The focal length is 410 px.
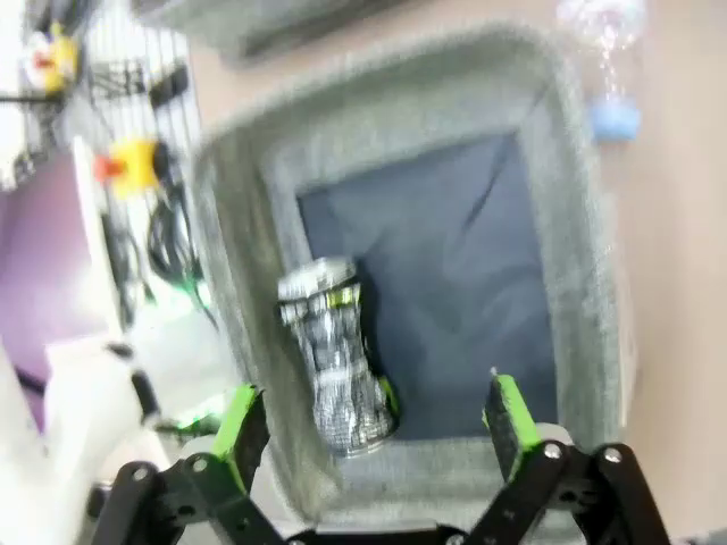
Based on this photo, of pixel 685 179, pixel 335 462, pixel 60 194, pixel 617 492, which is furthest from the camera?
pixel 60 194

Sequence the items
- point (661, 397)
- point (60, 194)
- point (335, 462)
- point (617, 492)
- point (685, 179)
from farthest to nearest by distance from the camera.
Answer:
point (60, 194)
point (335, 462)
point (661, 397)
point (685, 179)
point (617, 492)

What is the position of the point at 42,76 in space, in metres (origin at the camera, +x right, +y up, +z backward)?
(-0.615, 0.391, -0.549)

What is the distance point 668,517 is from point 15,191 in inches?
41.27

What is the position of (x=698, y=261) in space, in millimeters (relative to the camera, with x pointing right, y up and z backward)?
(216, 12, -205)

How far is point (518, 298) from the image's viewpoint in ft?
0.823

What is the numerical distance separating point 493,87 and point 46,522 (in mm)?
521

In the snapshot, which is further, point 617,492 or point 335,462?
point 335,462

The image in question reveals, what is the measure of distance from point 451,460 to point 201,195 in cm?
25.8

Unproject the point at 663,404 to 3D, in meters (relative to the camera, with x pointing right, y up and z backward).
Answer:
(0.213, -0.088, -0.229)

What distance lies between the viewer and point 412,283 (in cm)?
27.8

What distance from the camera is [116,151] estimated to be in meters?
0.498

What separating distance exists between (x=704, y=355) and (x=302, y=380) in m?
0.303

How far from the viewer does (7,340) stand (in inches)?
25.47

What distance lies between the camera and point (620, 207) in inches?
8.70

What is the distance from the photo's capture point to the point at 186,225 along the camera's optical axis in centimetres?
51.6

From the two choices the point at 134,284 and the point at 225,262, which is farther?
the point at 134,284

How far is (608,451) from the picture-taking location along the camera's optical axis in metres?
0.088

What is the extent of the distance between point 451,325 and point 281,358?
0.410 feet

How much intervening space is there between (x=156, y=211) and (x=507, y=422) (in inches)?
22.17

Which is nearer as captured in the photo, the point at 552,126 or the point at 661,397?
the point at 552,126

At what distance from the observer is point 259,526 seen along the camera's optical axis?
0.074 metres

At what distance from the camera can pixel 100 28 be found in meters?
0.551
